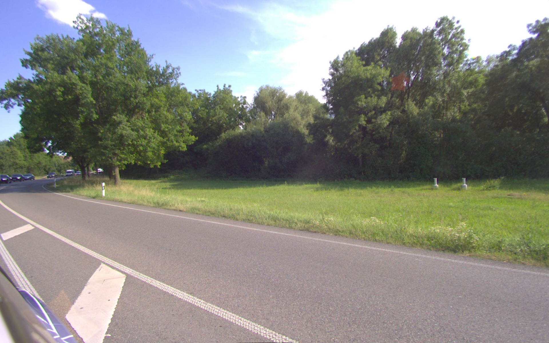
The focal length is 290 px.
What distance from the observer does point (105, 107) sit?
29.2m

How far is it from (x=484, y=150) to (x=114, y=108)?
3540 cm

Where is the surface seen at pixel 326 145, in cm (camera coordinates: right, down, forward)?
(762, -335, 3881)

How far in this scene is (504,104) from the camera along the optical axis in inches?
1093

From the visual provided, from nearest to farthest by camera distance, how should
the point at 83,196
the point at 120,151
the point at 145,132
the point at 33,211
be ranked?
the point at 33,211
the point at 83,196
the point at 145,132
the point at 120,151

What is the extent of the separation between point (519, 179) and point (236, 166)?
112 ft

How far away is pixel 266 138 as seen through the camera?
133 ft

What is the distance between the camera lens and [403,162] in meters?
33.6

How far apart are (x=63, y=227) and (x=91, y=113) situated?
691 inches

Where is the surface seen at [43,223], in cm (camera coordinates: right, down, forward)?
(-712, 161, 897)

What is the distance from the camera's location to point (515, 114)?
31752 mm

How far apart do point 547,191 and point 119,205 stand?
1038 inches

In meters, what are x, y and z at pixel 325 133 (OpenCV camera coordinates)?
(7.08, -4.63, 36.56)

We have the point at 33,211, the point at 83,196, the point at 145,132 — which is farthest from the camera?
the point at 145,132

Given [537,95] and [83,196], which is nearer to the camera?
[83,196]

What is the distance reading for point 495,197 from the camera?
1704cm

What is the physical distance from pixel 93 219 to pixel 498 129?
136 feet

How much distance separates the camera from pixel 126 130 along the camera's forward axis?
25.2 m

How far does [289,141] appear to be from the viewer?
4242 centimetres

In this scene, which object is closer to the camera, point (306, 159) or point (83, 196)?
point (83, 196)

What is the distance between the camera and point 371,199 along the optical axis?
18087 mm

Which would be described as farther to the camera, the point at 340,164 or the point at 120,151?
the point at 340,164

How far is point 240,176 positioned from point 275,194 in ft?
72.1
